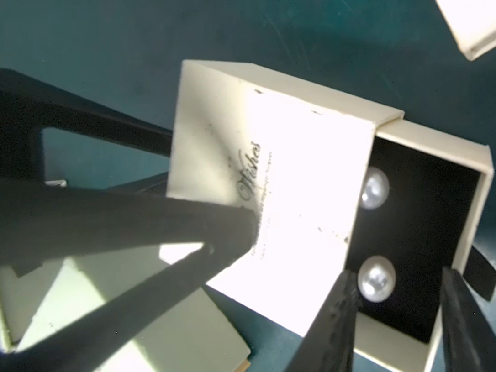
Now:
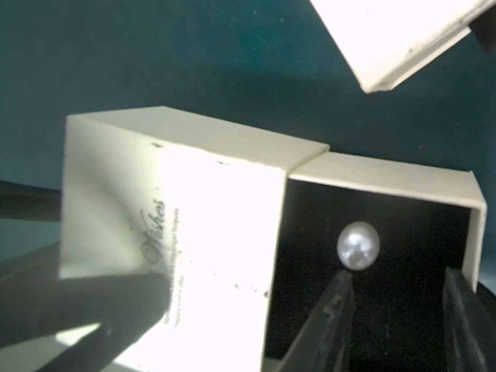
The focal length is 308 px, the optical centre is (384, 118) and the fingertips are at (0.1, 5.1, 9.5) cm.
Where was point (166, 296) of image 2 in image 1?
[255, 231]
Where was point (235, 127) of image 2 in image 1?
[319, 86]
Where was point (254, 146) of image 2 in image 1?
[341, 102]
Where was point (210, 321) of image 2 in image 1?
[289, 257]
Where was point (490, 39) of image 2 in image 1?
out of view
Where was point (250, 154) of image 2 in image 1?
[341, 108]
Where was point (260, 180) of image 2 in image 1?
[349, 132]
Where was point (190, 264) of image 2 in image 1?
[278, 206]
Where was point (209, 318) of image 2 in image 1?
[288, 254]
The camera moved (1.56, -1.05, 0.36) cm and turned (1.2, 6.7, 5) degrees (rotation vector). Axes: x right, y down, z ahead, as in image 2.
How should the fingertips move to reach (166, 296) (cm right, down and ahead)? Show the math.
Match in image 1: (255, 231)
Lens distortion: small
With the camera's turn undone = (255, 231) rotated by (-1.2, -6.7, -5) degrees = (221, 258)
Shift in x = 221 − 166 = 55 px
Pixels from centre = 221 − 384 = -163 px
Depth = (focal length × move right − pixels from centre × move ahead) ÷ shift = (308 × 1.56 − (-163) × 0.36) ÷ 55 = (480.48 − (-58.68)) ÷ 55 = 539.16 ÷ 55 = 9.8 cm
Right of the camera ≈ -7.0 cm
Down from the camera ≈ 5.3 cm
From the fingertips = (right, down, depth) − fingertips = (-7.0, 5.3, 9.8) − (0.1, 5.1, 9.5) = (-7.1, 0.2, 0.3) cm
Is that point where the fingertips would close? no
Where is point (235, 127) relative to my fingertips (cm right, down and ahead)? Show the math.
Match in image 1: (319, 86)
Lens distortion: small
With the camera's turn undone = (319, 86) rotated by (-1.2, -6.7, -5) degrees = (278, 99)
Shift in x = 278 − 235 = 43 px
Pixels from centre = 278 − 384 = -106 px
Depth = (focal length × move right − pixels from centre × move ahead) ÷ shift = (308 × 1.56 − (-106) × 0.36) ÷ 43 = (480.48 − (-38.16)) ÷ 43 = 518.64 ÷ 43 = 12.1 cm
Right of the camera = (x − centre x) × depth ÷ focal length = (235 − 384) × 12.1 ÷ 308 = -5.9 cm
Down from the camera = (y − centre y) × depth ÷ focal length = (127 − 118) × 12.1 ÷ 308 = 0.4 cm
From the fingertips = (right, down, depth) − fingertips = (-5.9, 0.4, 12.1) − (0.1, 5.1, 9.5) = (-6.0, -4.7, 2.6) cm
Is that point where the fingertips would close? no
